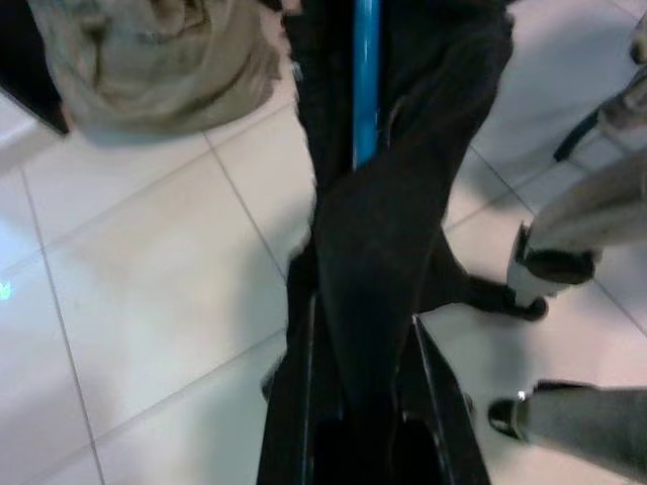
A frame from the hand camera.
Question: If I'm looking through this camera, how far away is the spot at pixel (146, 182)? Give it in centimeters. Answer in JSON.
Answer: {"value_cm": 106.8}

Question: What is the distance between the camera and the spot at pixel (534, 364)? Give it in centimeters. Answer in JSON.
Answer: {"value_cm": 77.8}

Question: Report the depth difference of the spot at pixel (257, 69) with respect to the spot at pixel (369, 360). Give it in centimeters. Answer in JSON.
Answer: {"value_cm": 99.2}

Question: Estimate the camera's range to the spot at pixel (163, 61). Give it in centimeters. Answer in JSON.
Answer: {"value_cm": 90.8}

